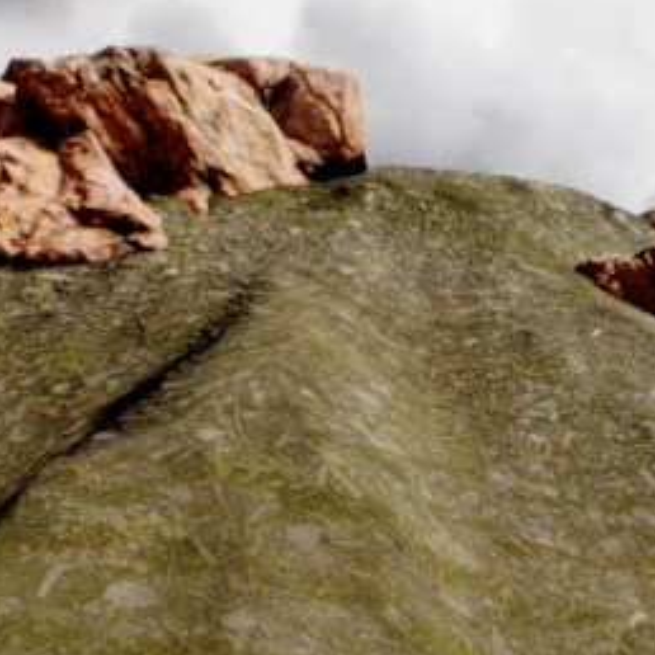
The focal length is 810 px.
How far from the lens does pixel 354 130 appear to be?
71.1m

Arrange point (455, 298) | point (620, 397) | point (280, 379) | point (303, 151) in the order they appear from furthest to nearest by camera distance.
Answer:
point (303, 151)
point (455, 298)
point (620, 397)
point (280, 379)

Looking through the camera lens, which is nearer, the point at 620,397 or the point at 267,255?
the point at 620,397

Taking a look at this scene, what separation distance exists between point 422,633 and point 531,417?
15.9 m

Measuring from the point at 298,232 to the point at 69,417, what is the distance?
2535 centimetres

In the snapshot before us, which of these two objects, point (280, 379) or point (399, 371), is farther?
point (399, 371)

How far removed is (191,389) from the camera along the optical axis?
30487mm

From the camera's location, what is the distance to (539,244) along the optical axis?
194 ft

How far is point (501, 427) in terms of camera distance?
32819 mm

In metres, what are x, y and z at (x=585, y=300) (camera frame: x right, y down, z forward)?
(15.67, -1.64, 47.37)

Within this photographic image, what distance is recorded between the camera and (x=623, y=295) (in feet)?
163

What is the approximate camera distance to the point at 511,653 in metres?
20.0

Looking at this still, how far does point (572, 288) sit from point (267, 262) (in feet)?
61.7

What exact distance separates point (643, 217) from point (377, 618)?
62194 millimetres

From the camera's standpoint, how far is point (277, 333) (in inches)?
1359

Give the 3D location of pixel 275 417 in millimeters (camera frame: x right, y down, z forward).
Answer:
(-1437, 2954, 26898)

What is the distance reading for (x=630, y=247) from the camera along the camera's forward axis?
6415 centimetres

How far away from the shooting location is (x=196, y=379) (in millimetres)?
31652

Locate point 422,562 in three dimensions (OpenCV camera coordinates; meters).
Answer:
(2.73, 6.60, 22.32)

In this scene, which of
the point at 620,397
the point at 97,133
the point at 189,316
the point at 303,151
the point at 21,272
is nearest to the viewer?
the point at 620,397

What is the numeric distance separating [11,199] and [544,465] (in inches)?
1558

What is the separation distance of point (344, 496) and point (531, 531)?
6769mm

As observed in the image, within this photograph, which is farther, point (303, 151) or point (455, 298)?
point (303, 151)
